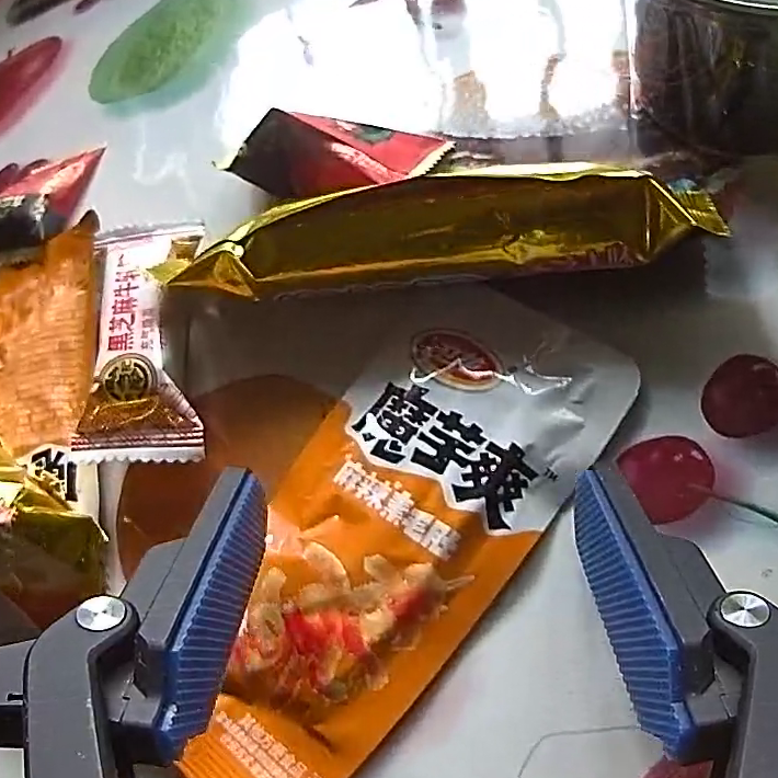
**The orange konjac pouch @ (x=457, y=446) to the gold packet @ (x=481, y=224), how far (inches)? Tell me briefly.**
1.9 inches or so.

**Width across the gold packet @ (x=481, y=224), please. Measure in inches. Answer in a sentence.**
That'd be about 0.9 inches.

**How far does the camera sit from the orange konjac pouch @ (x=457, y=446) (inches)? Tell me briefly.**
5.2 inches.

